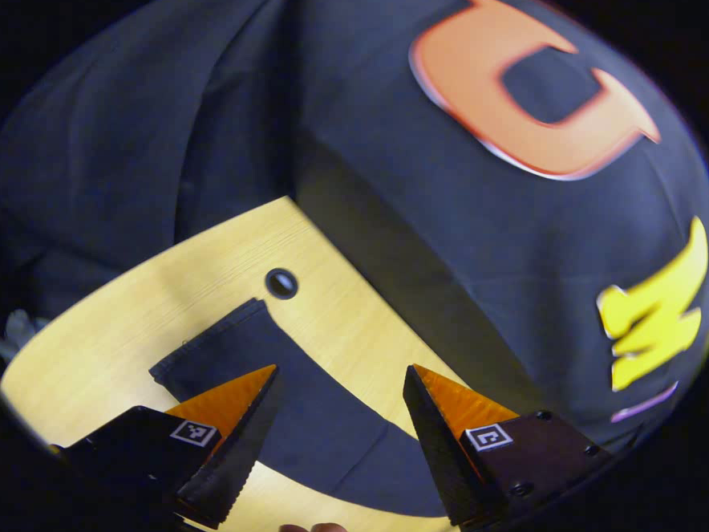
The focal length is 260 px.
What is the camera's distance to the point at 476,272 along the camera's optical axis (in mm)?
333

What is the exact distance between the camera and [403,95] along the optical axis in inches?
9.43

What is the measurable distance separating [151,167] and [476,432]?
62.2 centimetres

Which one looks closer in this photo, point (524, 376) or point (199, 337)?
point (199, 337)

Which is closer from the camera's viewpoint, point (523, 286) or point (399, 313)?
point (523, 286)

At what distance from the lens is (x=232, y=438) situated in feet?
0.216

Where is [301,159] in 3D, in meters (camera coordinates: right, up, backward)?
(-0.085, 0.197, -0.379)

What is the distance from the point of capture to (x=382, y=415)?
34.0 cm

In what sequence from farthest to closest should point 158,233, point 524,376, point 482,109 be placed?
point 158,233
point 524,376
point 482,109

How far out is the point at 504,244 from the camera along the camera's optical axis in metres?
0.294

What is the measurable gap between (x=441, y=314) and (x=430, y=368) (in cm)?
13.9

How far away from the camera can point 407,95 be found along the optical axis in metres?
0.238

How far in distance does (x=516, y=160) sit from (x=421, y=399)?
0.287 m

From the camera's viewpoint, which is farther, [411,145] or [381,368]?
[381,368]

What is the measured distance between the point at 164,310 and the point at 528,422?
0.359 meters

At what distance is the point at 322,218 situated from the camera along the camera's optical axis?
1.472ft

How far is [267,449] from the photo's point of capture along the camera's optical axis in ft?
0.722

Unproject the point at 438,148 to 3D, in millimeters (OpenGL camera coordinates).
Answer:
(100, 160, -265)

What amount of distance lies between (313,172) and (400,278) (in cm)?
24.5

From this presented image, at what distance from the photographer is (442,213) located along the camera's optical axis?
1.026 feet

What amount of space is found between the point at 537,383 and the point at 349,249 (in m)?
0.494

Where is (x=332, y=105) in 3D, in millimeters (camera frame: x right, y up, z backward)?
(-29, 245, -282)

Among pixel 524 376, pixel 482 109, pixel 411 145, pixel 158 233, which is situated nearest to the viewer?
pixel 482 109
